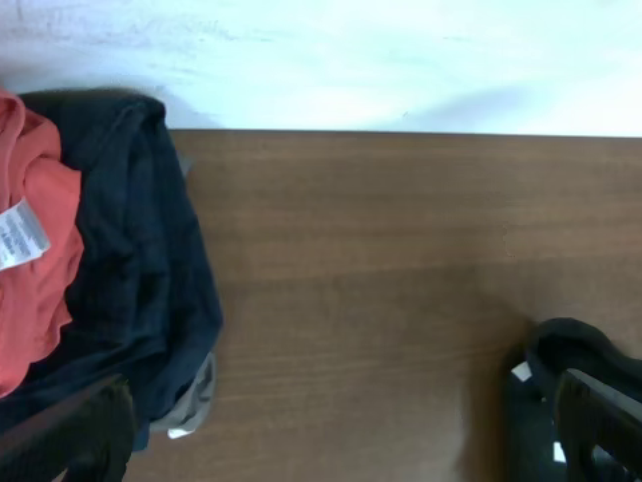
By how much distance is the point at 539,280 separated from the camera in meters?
0.453

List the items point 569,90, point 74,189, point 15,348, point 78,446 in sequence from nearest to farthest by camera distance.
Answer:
point 78,446 < point 15,348 < point 74,189 < point 569,90

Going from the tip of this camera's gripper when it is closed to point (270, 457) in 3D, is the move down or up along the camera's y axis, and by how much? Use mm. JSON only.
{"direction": "down", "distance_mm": 145}

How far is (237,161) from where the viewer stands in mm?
424

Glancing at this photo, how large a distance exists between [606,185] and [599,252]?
0.090 meters

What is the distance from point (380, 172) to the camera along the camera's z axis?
45.0 cm

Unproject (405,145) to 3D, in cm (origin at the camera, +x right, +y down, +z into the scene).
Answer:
(9.2, -10.3, 46.5)

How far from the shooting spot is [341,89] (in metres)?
0.382

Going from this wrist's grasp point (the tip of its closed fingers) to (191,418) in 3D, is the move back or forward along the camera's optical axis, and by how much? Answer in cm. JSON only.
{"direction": "forward", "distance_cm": 22.7}

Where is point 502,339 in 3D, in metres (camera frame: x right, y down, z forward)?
(0.183, 0.099, 0.427)

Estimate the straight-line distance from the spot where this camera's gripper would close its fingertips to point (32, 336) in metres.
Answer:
0.258

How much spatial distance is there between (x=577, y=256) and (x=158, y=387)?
0.441 m

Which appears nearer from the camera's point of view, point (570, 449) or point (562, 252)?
point (570, 449)

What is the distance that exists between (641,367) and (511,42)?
11.94 inches

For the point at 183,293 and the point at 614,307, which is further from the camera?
the point at 614,307

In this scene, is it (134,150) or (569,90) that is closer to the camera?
(134,150)

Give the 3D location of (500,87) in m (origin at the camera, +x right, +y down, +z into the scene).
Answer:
(0.172, -0.146, 0.403)

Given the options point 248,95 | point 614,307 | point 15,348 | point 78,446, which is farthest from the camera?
point 614,307

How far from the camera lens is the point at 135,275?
1.033 feet

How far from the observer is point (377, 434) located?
0.382 meters

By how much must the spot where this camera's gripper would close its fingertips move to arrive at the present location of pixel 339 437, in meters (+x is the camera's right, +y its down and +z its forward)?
(0.011, 0.136, 0.280)

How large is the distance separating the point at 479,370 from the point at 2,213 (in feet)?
1.318

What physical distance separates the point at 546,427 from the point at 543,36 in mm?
325

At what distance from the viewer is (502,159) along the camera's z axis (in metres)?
0.484

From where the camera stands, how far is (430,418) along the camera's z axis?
0.394m

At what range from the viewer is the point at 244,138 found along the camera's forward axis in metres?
0.430

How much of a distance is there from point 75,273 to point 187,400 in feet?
0.397
